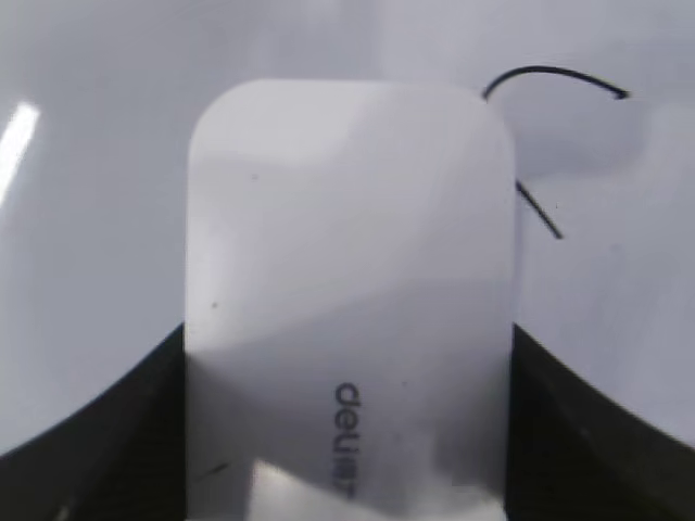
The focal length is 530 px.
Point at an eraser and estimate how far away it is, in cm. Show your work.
Position in the image: (348, 240)
Edge pixels: (186, 300), (510, 300)
Size in pixels = 510 − 186 = 324 px
Physical size ≈ 5.9 cm
Depth = focal length × physical size / size in pixels = 530 × 5.9 / 324 = 9.7 cm
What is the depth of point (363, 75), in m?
0.191
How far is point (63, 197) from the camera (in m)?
0.194
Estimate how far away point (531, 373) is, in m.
0.091
